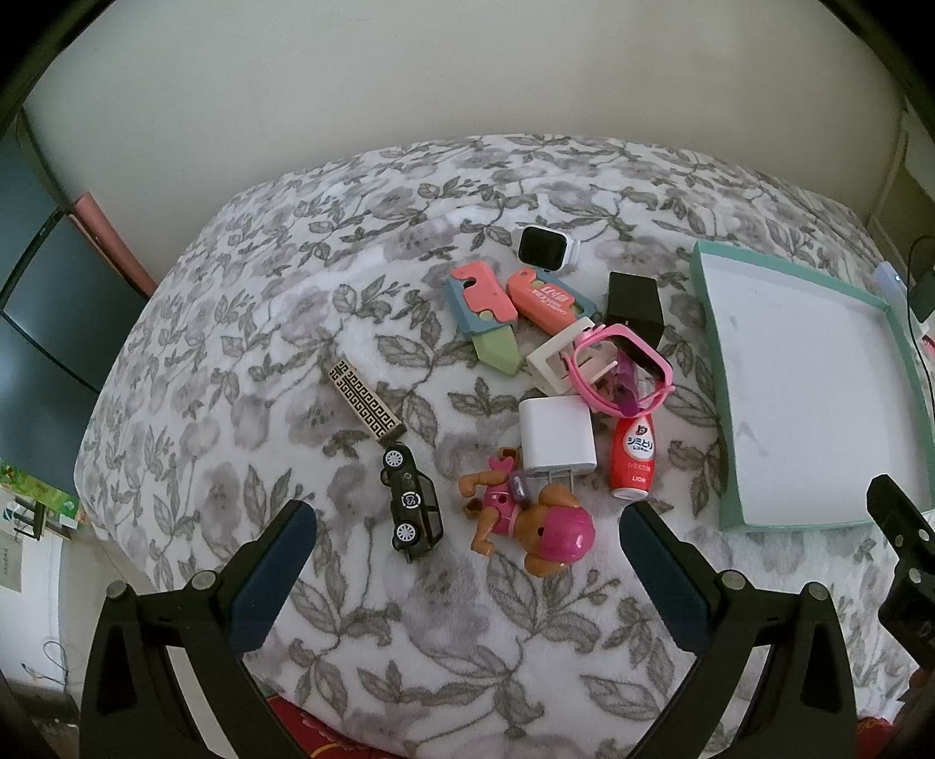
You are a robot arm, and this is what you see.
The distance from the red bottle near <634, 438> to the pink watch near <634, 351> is 5.1 cm.
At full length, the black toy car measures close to 6.6 cm.
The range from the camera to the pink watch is 19.5 cm.
